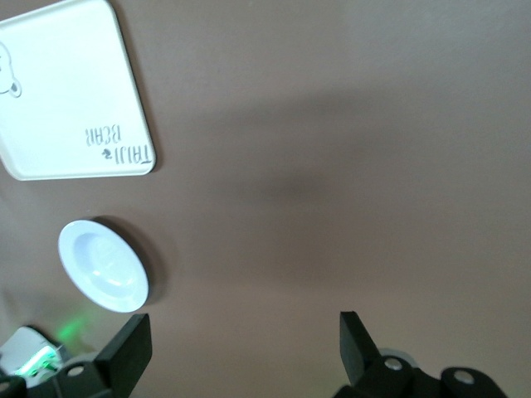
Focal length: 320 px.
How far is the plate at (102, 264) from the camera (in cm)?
64.0
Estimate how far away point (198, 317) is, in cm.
65.6
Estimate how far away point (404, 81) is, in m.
0.361
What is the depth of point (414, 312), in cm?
47.6
